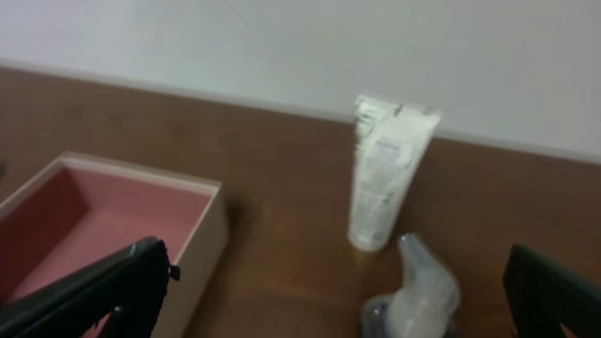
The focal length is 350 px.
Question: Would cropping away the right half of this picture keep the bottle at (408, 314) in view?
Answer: no

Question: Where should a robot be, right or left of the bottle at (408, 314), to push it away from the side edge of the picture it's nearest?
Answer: right

